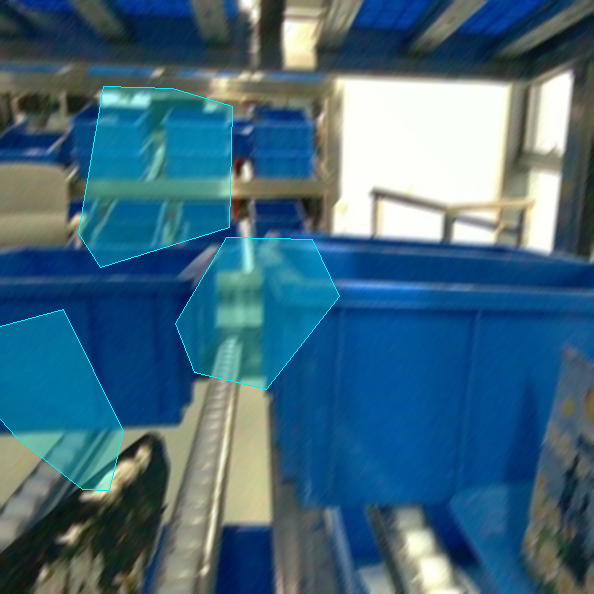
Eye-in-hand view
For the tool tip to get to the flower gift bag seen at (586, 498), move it 4.5 inches right, 7.4 inches down and 6.3 inches forward.
